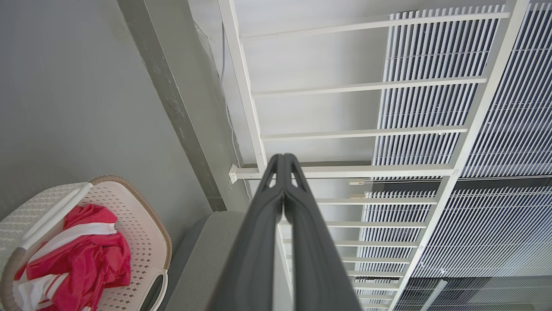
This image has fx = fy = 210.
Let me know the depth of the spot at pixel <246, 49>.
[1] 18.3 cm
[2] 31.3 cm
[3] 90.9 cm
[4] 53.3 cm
[3] 90.9 cm

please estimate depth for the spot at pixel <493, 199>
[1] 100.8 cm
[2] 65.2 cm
[1] 100.8 cm

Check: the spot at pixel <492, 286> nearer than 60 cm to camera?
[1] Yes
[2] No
[2] No

